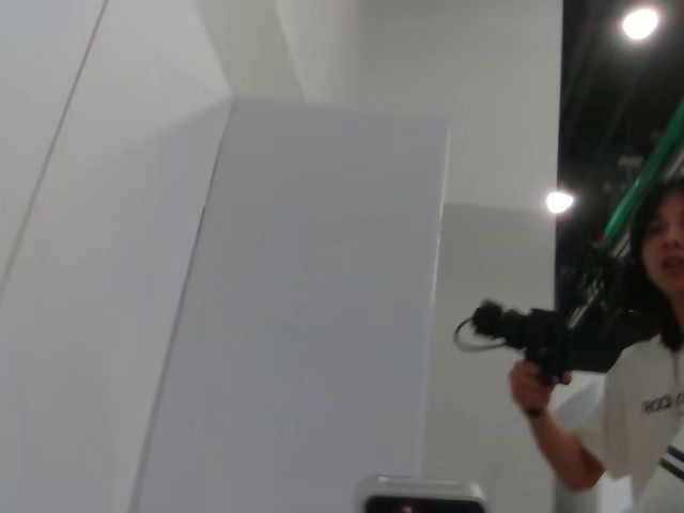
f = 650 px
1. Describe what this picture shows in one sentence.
A person with dark hair and a white shirt stands at the right holding a black handheld device, next to tall plain white panels, with bright lights on a dark ceiling behind.
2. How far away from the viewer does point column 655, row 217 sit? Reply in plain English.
The depth is 1.26 m.
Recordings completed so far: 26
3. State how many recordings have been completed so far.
26 recordings have been completed so far.
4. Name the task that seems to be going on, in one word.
Filming
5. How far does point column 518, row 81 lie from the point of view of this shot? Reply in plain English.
I'd say 2.67 m.
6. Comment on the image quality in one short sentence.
The image is somewhat blurry and soft, with bright glaring lights at the right.
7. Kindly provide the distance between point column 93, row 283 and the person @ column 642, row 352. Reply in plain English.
Roughly 1.01 m.
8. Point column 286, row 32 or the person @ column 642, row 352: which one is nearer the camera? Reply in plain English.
The person @ column 642, row 352 is the nearer one.
